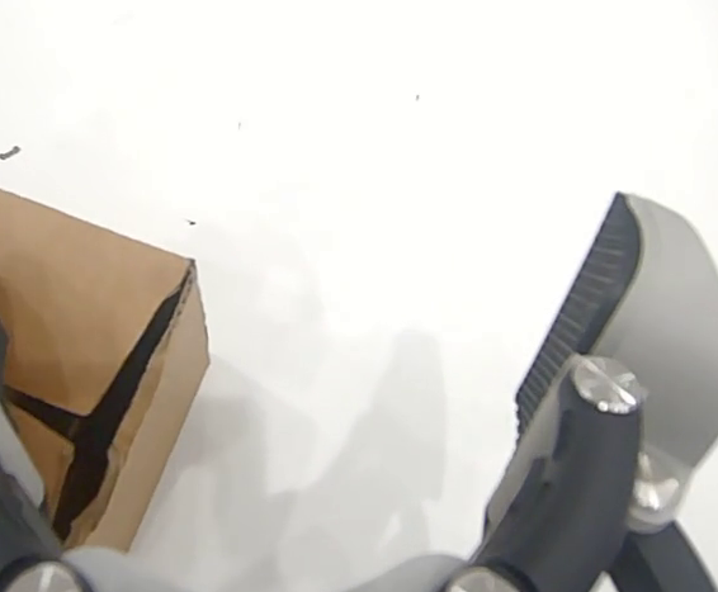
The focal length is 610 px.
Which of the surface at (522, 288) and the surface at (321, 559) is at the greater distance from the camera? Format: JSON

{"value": "surface at (522, 288)"}

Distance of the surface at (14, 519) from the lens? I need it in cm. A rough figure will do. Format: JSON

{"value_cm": 7}

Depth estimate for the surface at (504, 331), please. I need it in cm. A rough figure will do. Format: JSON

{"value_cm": 23}

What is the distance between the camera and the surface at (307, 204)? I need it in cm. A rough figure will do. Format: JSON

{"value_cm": 23}

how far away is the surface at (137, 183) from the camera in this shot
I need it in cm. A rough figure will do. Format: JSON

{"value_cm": 22}

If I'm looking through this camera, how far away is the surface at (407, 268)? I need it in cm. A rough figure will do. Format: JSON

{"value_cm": 23}

